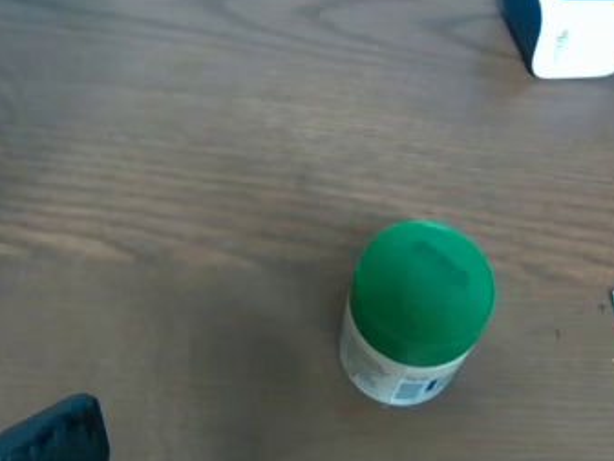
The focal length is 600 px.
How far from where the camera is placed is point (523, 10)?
0.47 meters

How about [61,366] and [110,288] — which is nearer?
[61,366]

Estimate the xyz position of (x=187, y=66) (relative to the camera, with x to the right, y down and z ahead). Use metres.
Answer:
(-0.088, -0.124, 0.460)

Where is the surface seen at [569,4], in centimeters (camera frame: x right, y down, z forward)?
(20.2, -17.4, 43.0)

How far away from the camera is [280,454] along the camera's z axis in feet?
1.00

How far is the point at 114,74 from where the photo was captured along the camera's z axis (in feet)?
1.49

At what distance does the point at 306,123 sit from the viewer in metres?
0.43

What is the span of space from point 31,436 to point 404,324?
19.1cm

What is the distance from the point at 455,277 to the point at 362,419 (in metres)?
0.10

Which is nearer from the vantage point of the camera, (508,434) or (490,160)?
(508,434)

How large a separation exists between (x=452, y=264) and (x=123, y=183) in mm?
227

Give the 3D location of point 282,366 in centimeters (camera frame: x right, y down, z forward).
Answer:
(-1.2, 7.5, 33.1)

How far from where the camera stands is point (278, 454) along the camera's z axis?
0.31 metres

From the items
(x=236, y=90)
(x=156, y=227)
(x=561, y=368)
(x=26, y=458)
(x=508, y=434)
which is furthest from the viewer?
(x=236, y=90)

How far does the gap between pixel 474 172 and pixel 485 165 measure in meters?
0.01

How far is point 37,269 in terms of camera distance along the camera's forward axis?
0.36m

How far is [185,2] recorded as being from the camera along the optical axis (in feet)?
1.65

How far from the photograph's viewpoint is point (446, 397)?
12.74 inches

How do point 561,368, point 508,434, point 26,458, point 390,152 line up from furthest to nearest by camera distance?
1. point 390,152
2. point 561,368
3. point 508,434
4. point 26,458

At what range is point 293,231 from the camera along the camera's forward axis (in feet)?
1.25

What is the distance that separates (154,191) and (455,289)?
21.5 centimetres

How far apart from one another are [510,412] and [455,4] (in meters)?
0.37

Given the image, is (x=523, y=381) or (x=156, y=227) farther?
(x=156, y=227)
